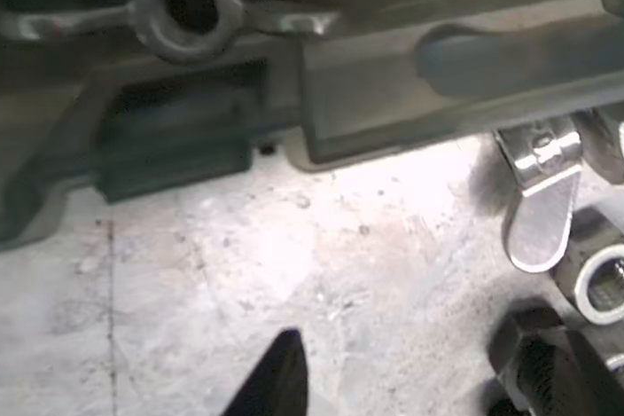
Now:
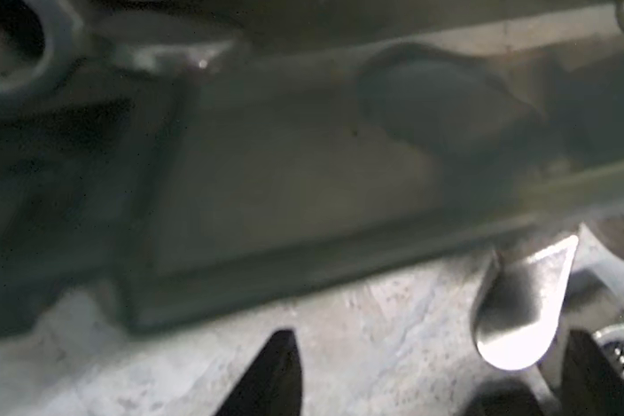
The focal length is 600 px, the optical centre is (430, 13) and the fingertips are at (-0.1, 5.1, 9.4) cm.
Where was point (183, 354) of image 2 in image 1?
[287, 267]
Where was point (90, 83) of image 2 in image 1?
[240, 50]
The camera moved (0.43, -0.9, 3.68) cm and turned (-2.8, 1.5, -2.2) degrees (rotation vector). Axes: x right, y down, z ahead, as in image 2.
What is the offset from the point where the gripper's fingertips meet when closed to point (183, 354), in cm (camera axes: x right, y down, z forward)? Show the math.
Same point in image 1: (287, 267)
Lens distortion: small
Corrected for the turn = (287, 267) rotated by (2.8, -1.5, 2.2) degrees = (264, 229)
Shift in y = 229 - 354 = -125 px
Pixels from centre = 229 - 13 = 216 px
Depth = (focal length * move down - pixels from centre * move ahead) / shift = (600 * (-0.9) - 216 * 3.68) / (-125) = (-540 - 794.88) / (-125) = -1334.88 / (-125) = 10.7 cm
Right of the camera: about -4.4 cm
Down from the camera: about 5.7 cm
From the fingertips = (right, down, depth) - fingertips = (-4.4, 5.7, 10.7) - (-0.1, 5.1, 9.4) = (-4.3, 0.6, 1.3) cm
Between the fingers? maybe
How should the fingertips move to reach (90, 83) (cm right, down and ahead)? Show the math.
Same point in image 1: (240, 50)
Lens distortion: small
Corrected for the turn = (240, 50) rotated by (2.8, -1.5, 2.2) degrees = (222, 13)
Shift in x = 222 - 90 = 132 px
Pixels from centre = 222 - 430 = -208 px
Depth = (focal length * move right - pixels from centre * move ahead) / shift = (600 * 0.43 - (-208) * 3.68) / 132 = (258 - (-765.44)) / 132 = 1023.44 / 132 = 7.8 cm
Right of the camera = (x - centre x) * depth / focal length = (90 - 430) * 7.8 / 600 = -4.4 cm
Down from the camera = (y - centre y) * depth / focal length = (83 - 13) * 7.8 / 600 = 0.9 cm
From the fingertips = (right, down, depth) - fingertips = (-4.4, 0.9, 7.8) - (-0.1, 5.1, 9.4) = (-4.3, -4.2, -1.6) cm
Between the fingers? no
